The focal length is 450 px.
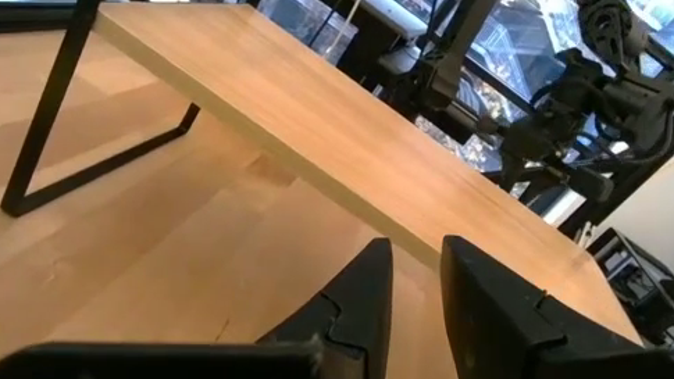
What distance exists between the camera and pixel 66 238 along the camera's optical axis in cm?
29.3

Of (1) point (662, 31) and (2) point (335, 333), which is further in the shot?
(1) point (662, 31)

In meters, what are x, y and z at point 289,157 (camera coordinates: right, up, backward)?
(-0.024, 0.017, -0.234)

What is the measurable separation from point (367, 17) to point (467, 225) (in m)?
0.931

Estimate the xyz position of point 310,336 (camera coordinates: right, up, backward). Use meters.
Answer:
(-0.003, -0.020, -0.062)

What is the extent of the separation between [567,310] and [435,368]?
1.209 feet

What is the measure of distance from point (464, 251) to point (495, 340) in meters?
0.028

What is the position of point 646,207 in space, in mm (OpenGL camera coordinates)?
(1913, -113, -2629)

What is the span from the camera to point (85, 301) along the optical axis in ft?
0.883

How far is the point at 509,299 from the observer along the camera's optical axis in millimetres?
69

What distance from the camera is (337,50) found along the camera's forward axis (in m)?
1.162

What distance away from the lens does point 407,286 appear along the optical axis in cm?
47.6

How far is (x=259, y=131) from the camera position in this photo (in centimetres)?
23.2

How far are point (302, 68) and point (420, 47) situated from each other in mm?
896

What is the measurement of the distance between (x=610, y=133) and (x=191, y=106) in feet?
1.578

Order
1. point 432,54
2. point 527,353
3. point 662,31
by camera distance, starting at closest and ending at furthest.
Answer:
point 527,353 → point 432,54 → point 662,31

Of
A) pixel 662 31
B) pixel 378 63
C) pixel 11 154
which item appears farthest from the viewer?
pixel 662 31

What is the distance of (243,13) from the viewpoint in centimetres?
36.7

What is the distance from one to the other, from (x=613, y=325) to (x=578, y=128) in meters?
0.302

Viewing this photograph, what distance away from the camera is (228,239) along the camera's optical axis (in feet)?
1.237

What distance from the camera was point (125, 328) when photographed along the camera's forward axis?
10.66 inches

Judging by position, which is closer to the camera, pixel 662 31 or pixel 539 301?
pixel 539 301
